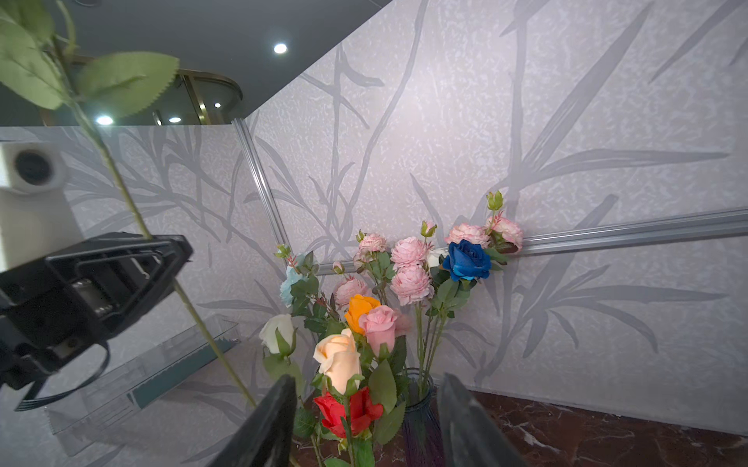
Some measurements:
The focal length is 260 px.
The real width of the blue rose at [466, 263] is roughly 0.071 metres.
The depth of the blue rose at [466, 263] is 0.413 metres.
Given the cream rose at [336, 354] and the dark vase, the farther one from the lens is the dark vase.
